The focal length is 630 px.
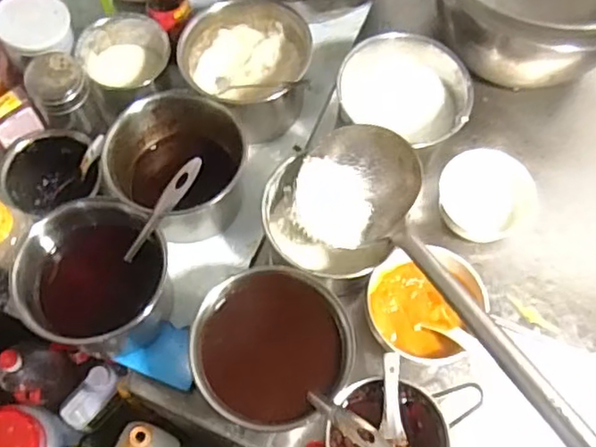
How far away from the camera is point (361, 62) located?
740 mm

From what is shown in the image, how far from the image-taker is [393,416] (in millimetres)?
653

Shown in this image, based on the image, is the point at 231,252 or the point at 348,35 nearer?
the point at 231,252

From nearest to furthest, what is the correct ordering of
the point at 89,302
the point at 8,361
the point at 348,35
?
the point at 89,302, the point at 348,35, the point at 8,361

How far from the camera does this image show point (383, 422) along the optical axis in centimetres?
65.4

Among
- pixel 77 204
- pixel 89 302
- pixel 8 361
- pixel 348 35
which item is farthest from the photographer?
pixel 8 361

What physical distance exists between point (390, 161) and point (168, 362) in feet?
1.095

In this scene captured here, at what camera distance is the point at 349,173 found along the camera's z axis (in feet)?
2.260

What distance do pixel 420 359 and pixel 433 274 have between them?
13.3 centimetres

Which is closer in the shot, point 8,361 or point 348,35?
point 348,35

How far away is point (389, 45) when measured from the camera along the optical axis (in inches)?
29.77

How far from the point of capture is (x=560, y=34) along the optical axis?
2.478 feet

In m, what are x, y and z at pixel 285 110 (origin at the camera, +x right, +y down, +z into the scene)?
(-0.018, -0.143, 0.802)

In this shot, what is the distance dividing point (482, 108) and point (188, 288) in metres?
0.470

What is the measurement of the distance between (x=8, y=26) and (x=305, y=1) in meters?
0.375

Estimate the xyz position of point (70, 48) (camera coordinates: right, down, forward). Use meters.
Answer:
(-0.284, -0.217, 0.777)

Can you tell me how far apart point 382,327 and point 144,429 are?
669mm

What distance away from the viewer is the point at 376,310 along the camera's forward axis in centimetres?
69.2

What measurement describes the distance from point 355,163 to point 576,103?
1.266 ft

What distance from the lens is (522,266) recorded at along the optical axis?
0.781 metres

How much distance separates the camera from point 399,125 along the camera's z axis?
2.441 ft

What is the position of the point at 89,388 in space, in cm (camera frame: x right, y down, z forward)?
(-45.2, 35.8, 133.6)
